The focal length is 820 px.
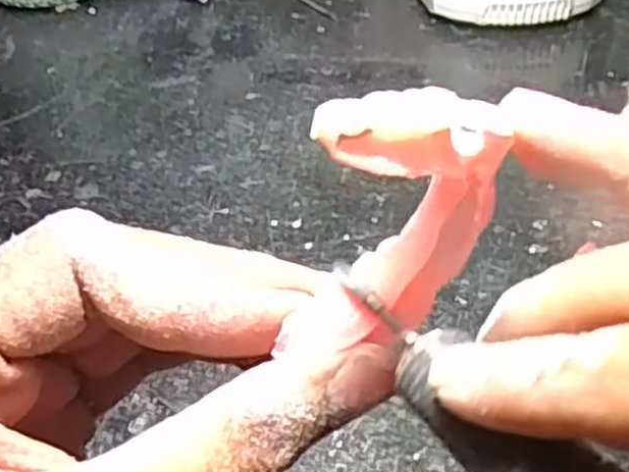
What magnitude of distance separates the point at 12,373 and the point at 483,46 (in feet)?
1.211

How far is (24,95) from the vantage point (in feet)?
1.443

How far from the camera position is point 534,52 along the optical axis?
45.4cm

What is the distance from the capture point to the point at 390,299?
15.9cm

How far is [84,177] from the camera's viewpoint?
0.389m

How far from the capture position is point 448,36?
1.535 feet

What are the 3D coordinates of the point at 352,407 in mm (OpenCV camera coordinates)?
(7, 33, 155)

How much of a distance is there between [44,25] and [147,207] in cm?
18.2

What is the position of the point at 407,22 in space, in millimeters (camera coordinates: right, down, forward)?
(54, -124, 480)

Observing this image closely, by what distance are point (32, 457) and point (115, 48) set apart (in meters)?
0.363

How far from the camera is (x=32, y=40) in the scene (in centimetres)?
47.8

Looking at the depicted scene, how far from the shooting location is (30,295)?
0.145m

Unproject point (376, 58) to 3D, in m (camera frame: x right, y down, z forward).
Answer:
(0.034, -0.098, 0.454)

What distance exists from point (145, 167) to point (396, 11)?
0.623 feet

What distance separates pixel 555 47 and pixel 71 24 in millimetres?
280

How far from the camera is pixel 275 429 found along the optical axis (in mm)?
148

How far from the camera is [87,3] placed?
1.649ft

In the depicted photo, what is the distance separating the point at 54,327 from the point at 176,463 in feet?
0.108
